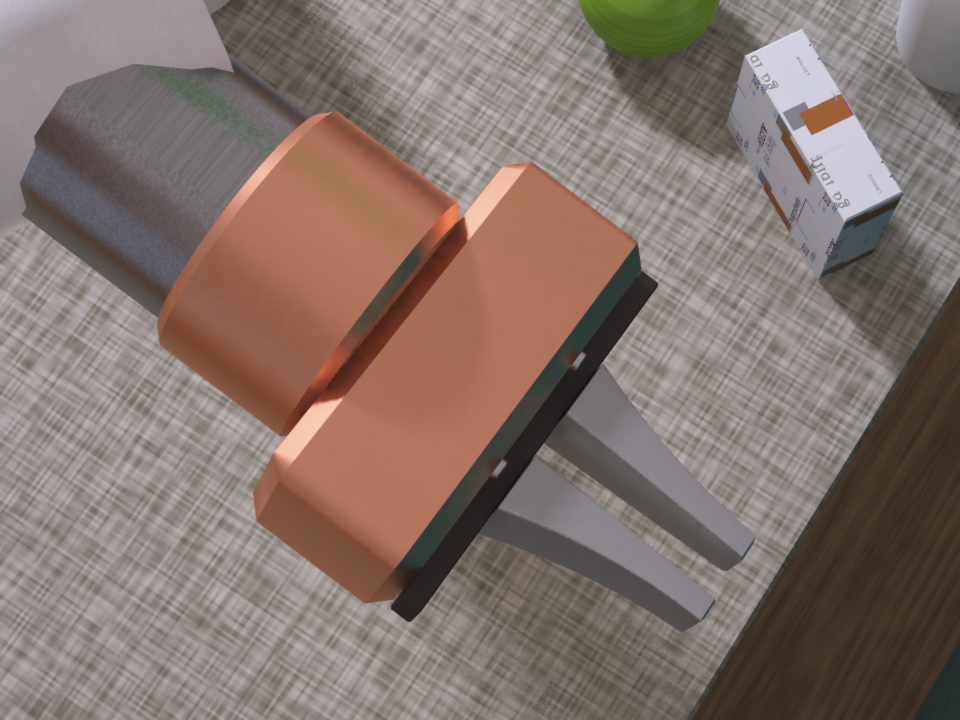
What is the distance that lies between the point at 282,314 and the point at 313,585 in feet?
1.35

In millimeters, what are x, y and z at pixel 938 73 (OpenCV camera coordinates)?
(203, -127, 901)

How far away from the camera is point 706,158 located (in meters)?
0.91

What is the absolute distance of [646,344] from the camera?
882 millimetres

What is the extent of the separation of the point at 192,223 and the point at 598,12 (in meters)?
0.46

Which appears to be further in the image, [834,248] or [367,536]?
[834,248]

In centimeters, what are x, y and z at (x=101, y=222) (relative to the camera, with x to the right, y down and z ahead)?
(-8.6, -3.1, 46.5)

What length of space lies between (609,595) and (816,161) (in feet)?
0.65

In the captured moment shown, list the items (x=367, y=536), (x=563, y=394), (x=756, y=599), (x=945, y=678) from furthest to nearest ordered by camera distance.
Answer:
(x=945, y=678) > (x=756, y=599) > (x=563, y=394) > (x=367, y=536)

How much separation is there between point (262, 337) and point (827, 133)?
0.43 m

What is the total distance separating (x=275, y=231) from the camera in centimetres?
45.3

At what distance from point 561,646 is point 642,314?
0.15 m

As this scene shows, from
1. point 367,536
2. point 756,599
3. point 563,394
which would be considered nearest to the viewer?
point 367,536

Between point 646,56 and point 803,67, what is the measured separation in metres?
0.09

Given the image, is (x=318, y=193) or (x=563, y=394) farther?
(x=563, y=394)

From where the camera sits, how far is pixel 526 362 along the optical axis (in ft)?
1.54

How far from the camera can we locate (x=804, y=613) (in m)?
1.52

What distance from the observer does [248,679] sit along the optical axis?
2.756 ft

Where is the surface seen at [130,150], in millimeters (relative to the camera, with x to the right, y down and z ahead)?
(-78, -47, 458)

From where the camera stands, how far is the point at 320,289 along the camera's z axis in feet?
1.49

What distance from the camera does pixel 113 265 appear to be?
18.59 inches

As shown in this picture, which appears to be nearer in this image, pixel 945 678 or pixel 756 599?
pixel 756 599

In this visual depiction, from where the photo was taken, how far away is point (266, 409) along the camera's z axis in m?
0.47
